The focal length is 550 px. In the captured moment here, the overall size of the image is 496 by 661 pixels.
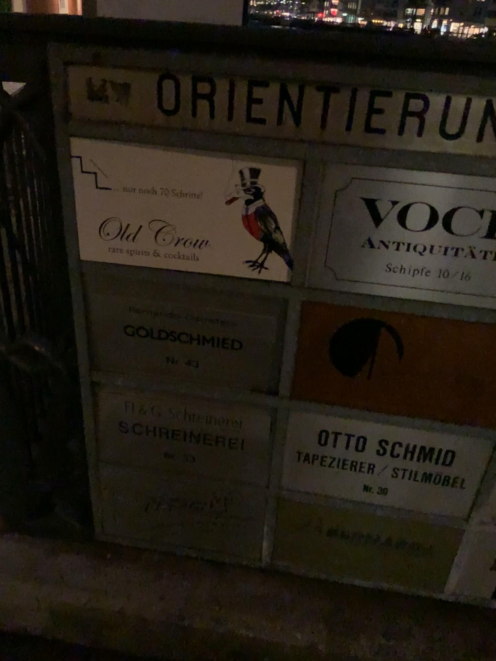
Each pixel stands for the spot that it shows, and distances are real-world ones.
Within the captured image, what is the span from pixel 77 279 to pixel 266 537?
23.9 inches

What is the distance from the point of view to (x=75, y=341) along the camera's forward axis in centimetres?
93

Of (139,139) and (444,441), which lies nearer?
(139,139)

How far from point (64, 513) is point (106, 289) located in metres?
0.66

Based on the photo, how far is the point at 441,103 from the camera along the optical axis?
659 mm

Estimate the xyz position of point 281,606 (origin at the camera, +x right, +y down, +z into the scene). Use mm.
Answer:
(69, 569, 1096)

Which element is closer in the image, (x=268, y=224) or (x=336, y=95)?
(x=336, y=95)

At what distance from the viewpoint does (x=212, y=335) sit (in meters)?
0.88

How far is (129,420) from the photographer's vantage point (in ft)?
3.24

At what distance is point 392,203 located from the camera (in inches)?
28.5

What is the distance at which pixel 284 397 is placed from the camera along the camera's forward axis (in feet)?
2.96

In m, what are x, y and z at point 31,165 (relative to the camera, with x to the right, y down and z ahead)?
(-0.54, -0.40, 1.38)

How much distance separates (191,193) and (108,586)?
824mm

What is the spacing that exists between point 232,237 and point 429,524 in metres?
0.62

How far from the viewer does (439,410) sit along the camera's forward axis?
2.83ft

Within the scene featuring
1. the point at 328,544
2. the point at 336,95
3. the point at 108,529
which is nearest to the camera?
the point at 336,95

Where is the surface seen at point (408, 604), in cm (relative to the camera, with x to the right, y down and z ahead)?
(33, 57, 111)

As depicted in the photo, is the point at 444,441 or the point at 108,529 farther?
the point at 108,529

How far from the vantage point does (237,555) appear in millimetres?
1116

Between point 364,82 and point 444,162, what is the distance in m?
0.14

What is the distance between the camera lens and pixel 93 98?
0.73 metres

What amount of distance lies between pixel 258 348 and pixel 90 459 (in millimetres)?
421

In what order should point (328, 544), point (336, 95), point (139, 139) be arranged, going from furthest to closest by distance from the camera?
point (328, 544) → point (139, 139) → point (336, 95)
